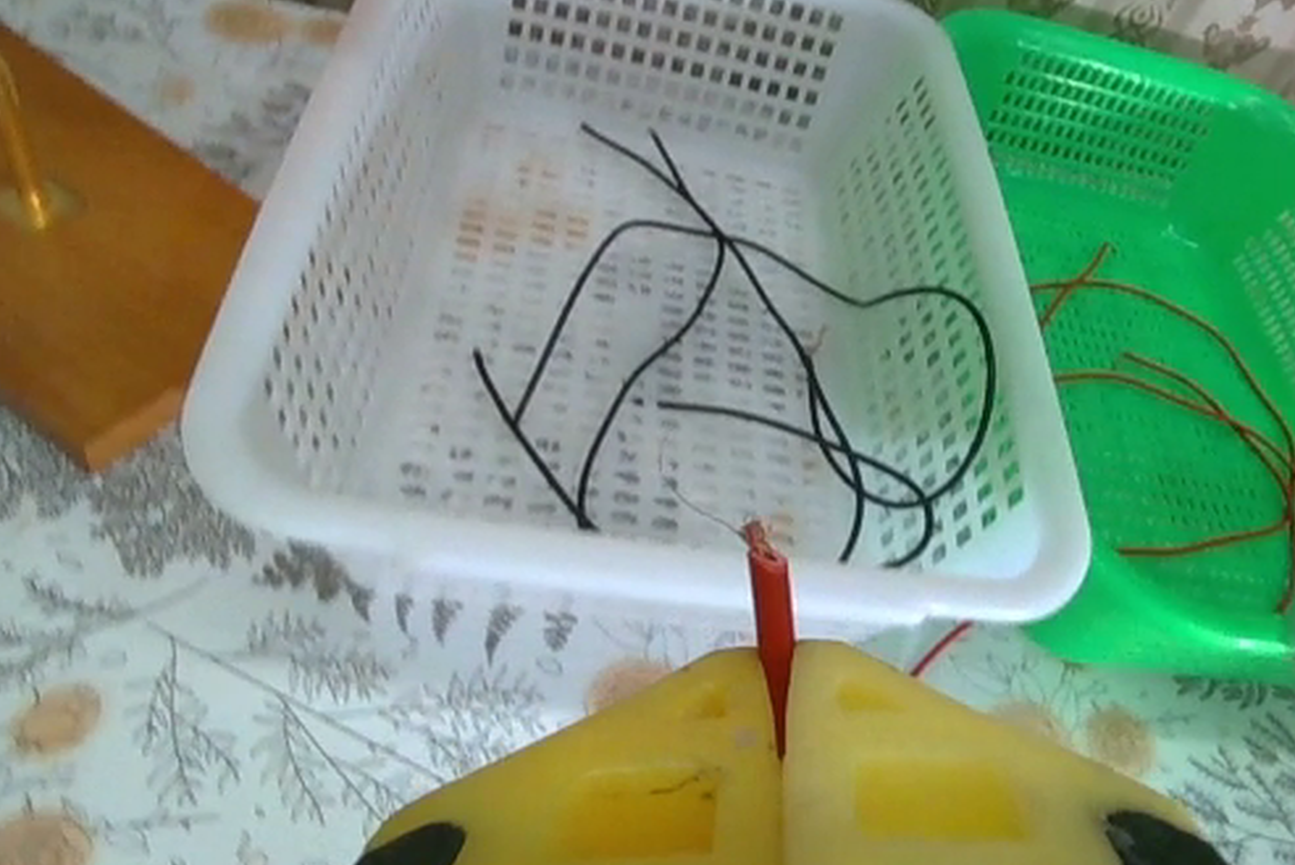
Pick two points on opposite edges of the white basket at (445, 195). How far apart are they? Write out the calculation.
Physical size ≈ 26.7 cm
Opposite edges: (275, 185), (1051, 384)
Size in the image = sqrt((1051 - 275)^2 + (384 - 185)^2) = 801 px
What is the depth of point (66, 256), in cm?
38.0
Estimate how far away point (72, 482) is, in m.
0.344
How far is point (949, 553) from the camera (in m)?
0.360
